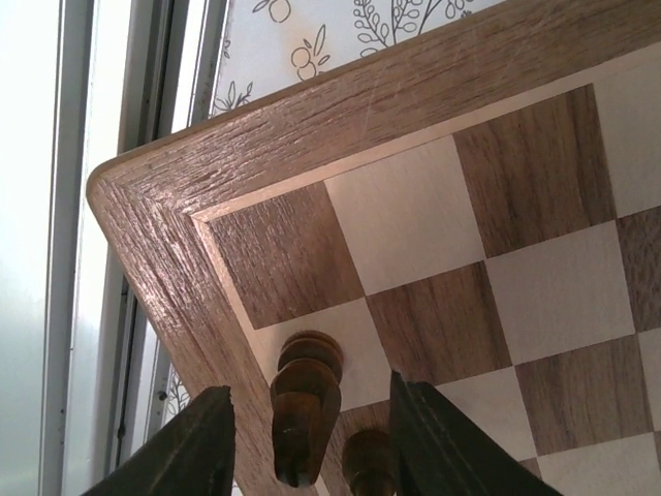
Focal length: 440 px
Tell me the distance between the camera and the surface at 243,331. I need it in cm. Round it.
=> 12cm
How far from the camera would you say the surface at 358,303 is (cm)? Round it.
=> 11cm
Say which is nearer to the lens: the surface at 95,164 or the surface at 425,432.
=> the surface at 425,432
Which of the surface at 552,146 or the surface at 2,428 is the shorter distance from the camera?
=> the surface at 552,146
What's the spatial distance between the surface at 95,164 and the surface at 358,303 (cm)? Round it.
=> 9cm
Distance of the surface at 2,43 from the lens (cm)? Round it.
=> 12cm
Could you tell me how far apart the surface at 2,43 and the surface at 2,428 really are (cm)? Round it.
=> 13cm
